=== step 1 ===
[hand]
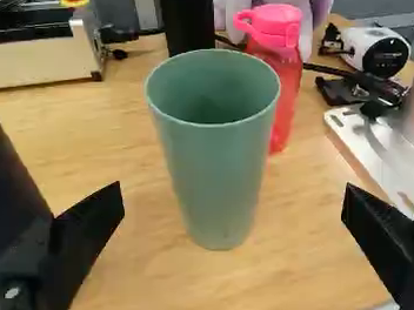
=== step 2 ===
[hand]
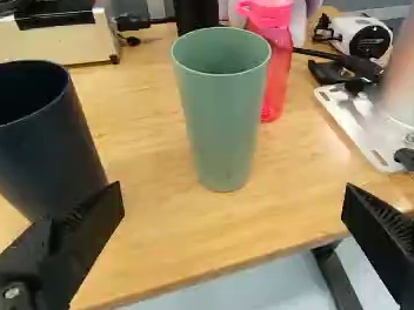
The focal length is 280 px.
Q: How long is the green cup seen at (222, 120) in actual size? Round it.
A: about 17 centimetres
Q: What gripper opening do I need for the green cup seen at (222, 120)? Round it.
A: about 7 centimetres
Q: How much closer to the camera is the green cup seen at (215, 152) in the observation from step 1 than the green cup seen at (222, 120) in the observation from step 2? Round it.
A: 8 centimetres
